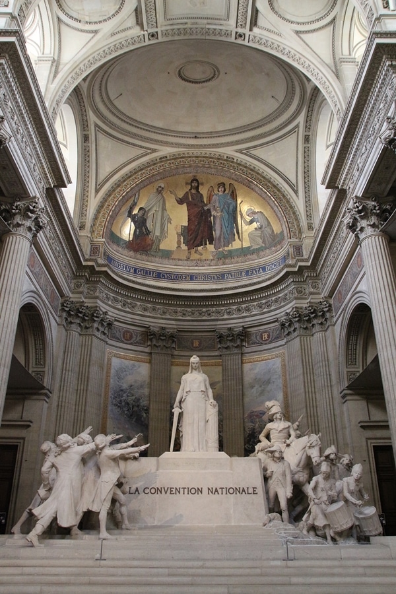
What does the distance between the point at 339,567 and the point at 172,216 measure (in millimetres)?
16894

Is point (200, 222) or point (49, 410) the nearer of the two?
point (49, 410)

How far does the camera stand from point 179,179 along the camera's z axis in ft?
72.1

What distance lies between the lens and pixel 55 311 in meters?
16.7

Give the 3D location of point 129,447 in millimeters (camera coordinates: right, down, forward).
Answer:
(-1228, 2673, 9492)

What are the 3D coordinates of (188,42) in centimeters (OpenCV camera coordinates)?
(-32, -853, 1788)

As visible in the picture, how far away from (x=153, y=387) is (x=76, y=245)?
573cm

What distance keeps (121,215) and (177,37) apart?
6991mm

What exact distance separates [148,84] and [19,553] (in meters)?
16.5

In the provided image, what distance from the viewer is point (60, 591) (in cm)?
619

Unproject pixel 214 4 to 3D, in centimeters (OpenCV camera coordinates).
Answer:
(50, -871, 1587)

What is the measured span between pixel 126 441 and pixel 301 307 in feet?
24.4

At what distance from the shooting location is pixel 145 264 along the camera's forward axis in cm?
2125

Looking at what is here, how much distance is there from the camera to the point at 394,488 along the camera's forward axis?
1470 centimetres

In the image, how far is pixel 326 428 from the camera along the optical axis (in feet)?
52.1

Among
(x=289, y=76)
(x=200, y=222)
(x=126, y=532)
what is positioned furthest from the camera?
(x=200, y=222)

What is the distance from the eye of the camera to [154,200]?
21609 mm

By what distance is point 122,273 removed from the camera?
66.3 feet

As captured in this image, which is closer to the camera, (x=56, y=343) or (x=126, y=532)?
(x=126, y=532)

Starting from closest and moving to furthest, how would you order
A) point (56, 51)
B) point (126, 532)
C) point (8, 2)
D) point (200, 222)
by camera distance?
point (126, 532) → point (8, 2) → point (56, 51) → point (200, 222)

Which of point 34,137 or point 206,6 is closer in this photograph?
point 34,137

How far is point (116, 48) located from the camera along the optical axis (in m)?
15.6

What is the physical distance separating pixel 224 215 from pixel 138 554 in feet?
53.6
